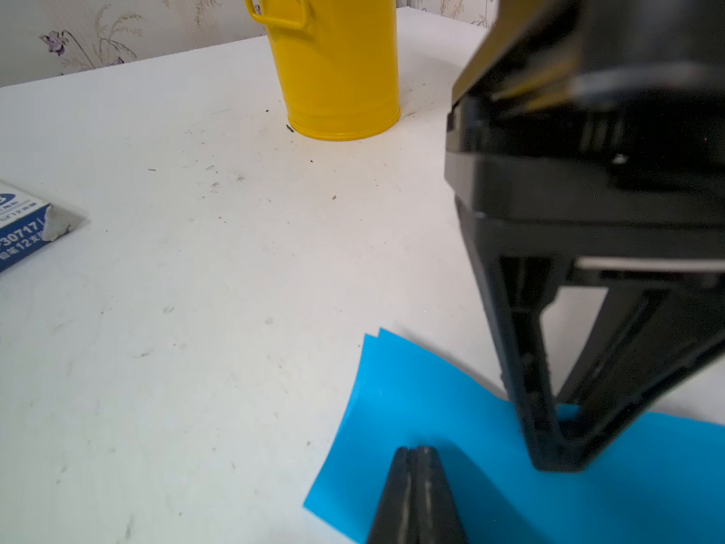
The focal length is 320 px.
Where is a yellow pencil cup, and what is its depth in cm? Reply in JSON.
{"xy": [332, 38], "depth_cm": 19.3}
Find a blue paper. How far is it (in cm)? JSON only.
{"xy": [666, 502], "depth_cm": 9.3}
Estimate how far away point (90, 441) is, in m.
0.105
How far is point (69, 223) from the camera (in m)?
0.171
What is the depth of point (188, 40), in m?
0.410
